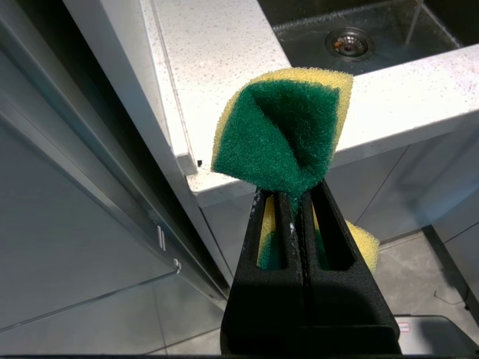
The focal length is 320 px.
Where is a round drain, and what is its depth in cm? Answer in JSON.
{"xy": [349, 41], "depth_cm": 79.1}
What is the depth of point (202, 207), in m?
0.369
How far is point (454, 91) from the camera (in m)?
0.410
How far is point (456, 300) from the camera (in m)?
1.015
